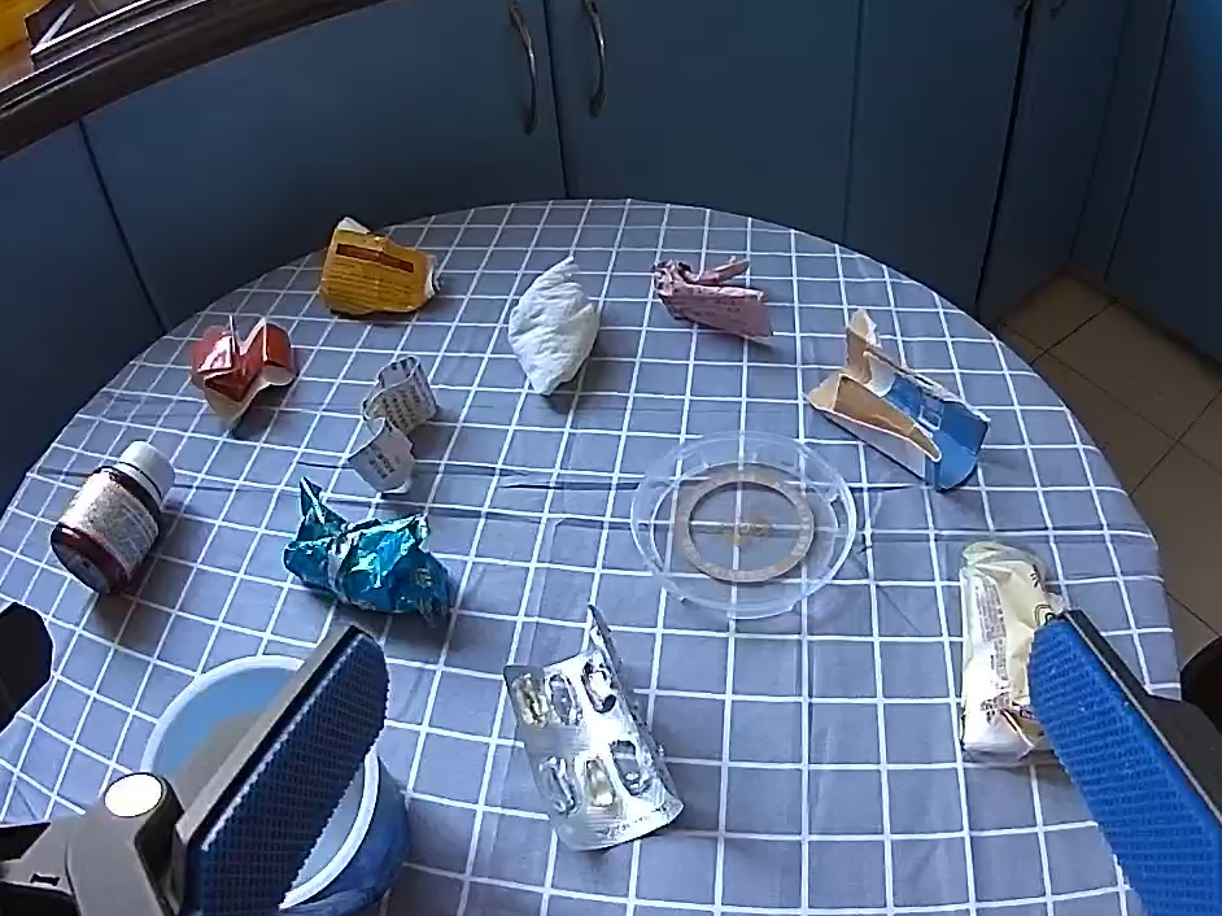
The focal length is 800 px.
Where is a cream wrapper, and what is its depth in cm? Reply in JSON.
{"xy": [1003, 646], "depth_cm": 26.0}
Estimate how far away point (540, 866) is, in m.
0.222
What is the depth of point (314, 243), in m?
0.573
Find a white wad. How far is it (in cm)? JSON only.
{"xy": [551, 322], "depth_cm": 38.9}
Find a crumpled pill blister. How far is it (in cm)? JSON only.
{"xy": [594, 754], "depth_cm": 25.3}
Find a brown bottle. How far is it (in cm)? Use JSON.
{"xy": [116, 513], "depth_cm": 28.0}
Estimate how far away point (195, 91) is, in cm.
44.7
